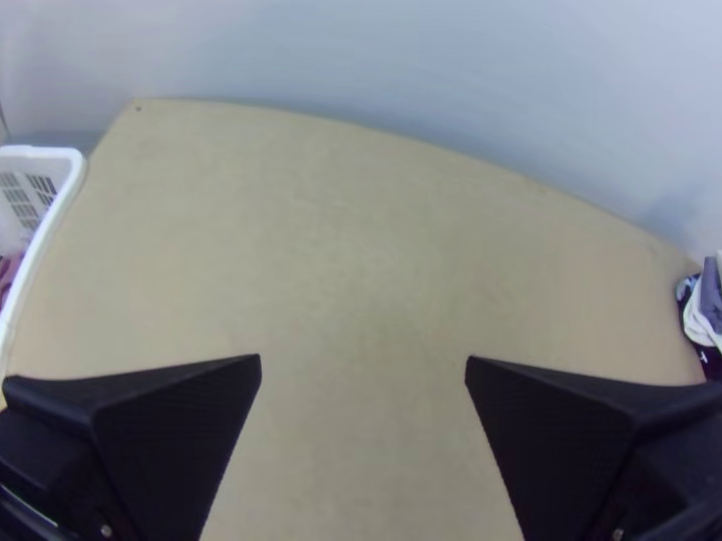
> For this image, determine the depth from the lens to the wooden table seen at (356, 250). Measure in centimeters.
33.4cm
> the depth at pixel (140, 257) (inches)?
11.0in
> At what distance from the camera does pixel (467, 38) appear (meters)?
0.322m
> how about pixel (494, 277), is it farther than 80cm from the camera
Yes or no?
No
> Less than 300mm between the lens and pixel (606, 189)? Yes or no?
No
